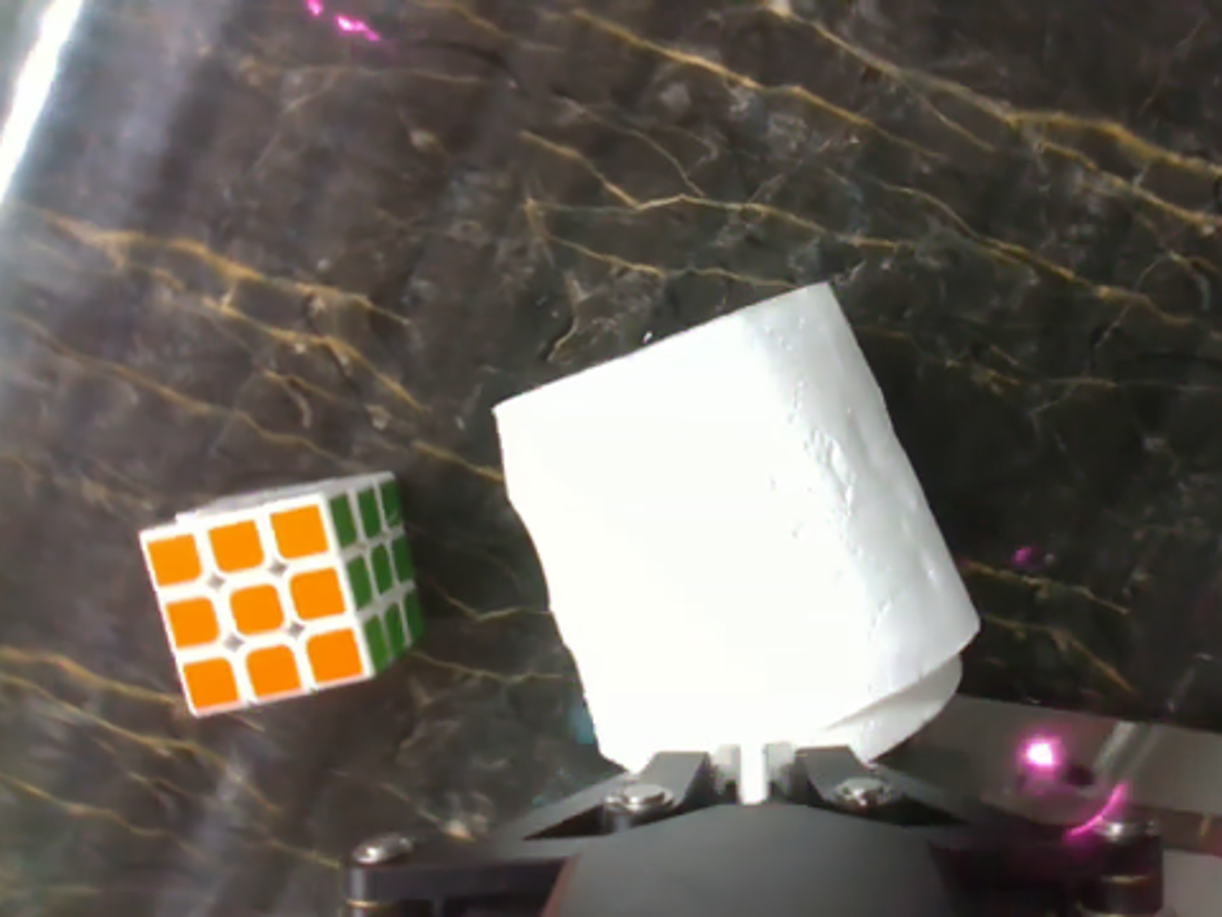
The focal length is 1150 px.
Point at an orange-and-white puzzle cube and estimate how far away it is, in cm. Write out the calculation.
Pixel: (283, 571)
Edges: (264, 493), (308, 692)
Span in the image = sqrt((308 - 264)^2 + (692 - 493)^2) = 204 px
Real span: about 5.8 cm
Distance = focal length * real span / span in the image = 1150 * 5.8 / 204 = 32.7 cm
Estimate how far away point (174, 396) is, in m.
0.373
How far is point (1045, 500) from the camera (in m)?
0.380
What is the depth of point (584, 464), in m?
0.289
